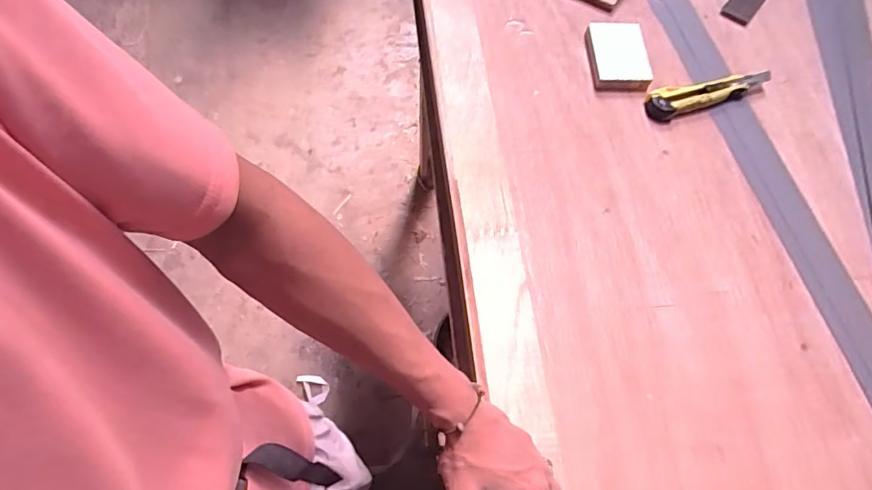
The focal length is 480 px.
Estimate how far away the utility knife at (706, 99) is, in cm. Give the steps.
Opposite edges: (644, 100), (770, 78)
Physical size across the view ≈ 18.2 cm
Apparent size = sqrt((770 - 644)^2 + (100 - 78)^2) = 128 px
Depth = focal length * physical size / apparent size = 480 * 18.2 / 128 = 68.2 cm
